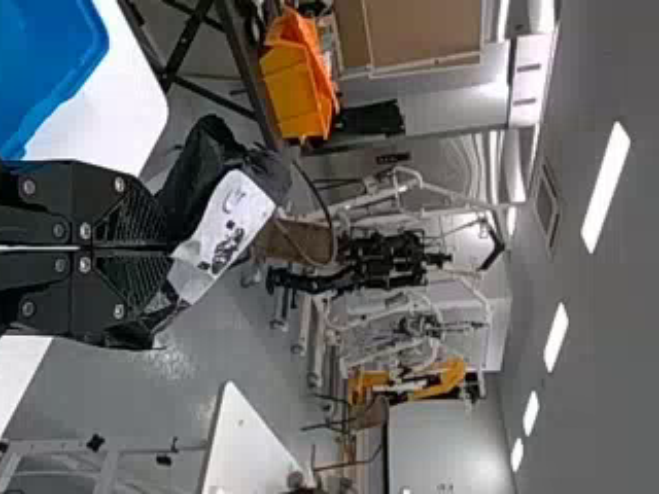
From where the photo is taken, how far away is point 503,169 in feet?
17.77

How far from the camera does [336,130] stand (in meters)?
5.49

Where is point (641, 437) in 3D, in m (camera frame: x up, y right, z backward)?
(-1.519, 2.479, -3.629)

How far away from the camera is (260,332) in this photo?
3.26m

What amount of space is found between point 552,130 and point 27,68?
5166 mm

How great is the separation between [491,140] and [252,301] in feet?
11.44

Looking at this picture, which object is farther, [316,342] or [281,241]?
[316,342]

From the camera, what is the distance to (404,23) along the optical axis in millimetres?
3447

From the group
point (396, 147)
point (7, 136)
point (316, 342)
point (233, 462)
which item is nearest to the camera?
point (7, 136)

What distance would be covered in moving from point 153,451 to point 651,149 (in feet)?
11.58

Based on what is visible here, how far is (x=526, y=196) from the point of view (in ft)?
18.78

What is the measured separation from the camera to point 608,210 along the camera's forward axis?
12.449ft

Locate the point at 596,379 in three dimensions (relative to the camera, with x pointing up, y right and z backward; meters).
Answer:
(-1.274, 2.550, -4.353)

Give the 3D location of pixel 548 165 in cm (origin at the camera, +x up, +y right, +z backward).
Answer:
(89.9, 241.3, -499.8)

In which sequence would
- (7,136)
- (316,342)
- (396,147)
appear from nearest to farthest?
(7,136) → (316,342) → (396,147)

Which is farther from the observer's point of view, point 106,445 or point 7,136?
point 106,445

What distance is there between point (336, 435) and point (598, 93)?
4290 mm

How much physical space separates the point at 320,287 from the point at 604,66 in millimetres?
2847

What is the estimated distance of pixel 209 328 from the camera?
251.7 centimetres

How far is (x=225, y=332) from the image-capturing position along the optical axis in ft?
8.88

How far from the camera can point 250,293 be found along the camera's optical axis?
3.15 m

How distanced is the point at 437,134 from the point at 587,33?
1.66 m

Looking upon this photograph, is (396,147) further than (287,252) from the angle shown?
Yes
